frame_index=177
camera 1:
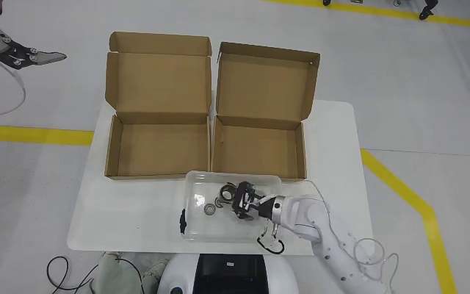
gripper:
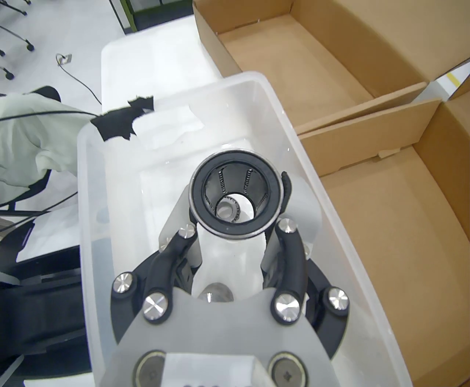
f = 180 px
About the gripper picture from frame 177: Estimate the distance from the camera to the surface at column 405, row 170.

Relative to the camera, the surface at column 405, row 170 sits at a depth of 22.1 cm.

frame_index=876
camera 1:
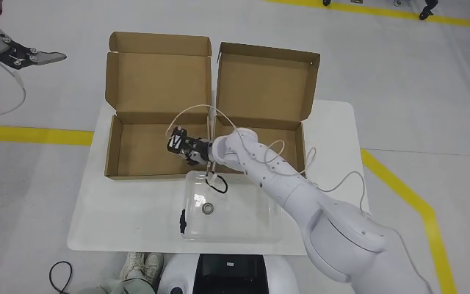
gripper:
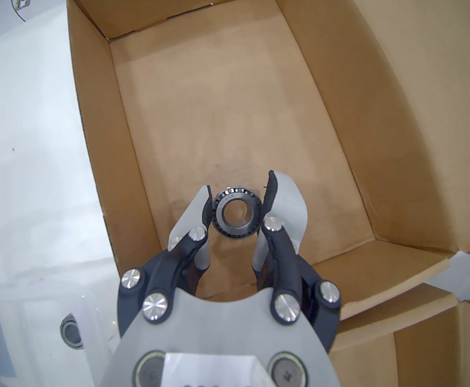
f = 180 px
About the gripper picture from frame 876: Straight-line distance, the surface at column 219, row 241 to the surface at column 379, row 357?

The vector from the surface at column 219, row 241 to the surface at column 379, row 357 has a length of 19.7 cm.

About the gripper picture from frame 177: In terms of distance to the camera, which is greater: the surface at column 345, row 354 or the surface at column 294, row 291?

Between the surface at column 345, row 354 and the surface at column 294, row 291, the more distant from the lens is the surface at column 345, row 354.

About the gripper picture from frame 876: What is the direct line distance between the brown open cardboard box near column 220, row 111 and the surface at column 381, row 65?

Between the brown open cardboard box near column 220, row 111 and the surface at column 381, row 65, the distance is 13.3 cm.

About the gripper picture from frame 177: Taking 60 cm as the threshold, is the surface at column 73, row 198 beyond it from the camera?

Yes

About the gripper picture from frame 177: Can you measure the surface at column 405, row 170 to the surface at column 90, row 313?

distance from the surface at column 405, row 170 to the surface at column 90, row 313 is roughly 36.6 cm

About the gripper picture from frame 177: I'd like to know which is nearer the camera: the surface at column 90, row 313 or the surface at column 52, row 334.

Between the surface at column 90, row 313 and the surface at column 52, row 334, the one more in the foreground is the surface at column 90, row 313.

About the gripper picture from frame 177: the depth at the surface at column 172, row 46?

The surface at column 172, row 46 lies at roughly 34.8 cm from the camera.

